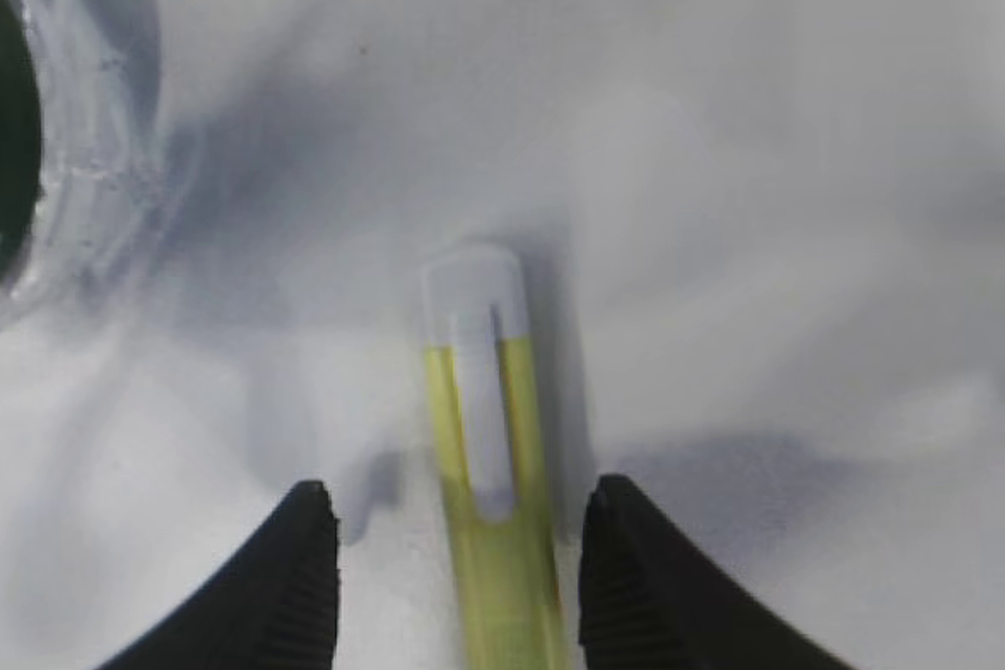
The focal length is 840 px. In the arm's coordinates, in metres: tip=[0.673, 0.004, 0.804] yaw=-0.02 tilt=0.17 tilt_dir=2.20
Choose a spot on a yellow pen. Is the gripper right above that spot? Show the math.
Yellow pen: at (493, 532)
Going straight down, the gripper lands at: (453, 502)
Error right in the image ~ 0.006 m
Error up in the image ~ -0.003 m
Image right, in the arm's axes = (cos(yaw), sin(yaw)) = (cos(-0.02), sin(-0.02)) = (1.000, -0.020)
Image up, in the arm's axes = (-sin(yaw), cos(yaw)) = (0.020, 1.000)
Move = error right * image right + error up * image up = 0.006 * (1.000, -0.020) + (-0.003) * (0.020, 1.000) = (0.006, -0.003) m
Target = tip + move = (0.673, 0.004) + (0.006, -0.003) = (0.679, 0.001) m
Length of the move = sqrt(0.006**2 + (-0.003)**2) = 0.007 m
Lined up (within 0.02 m)? 0.007 < 0.02, so yes
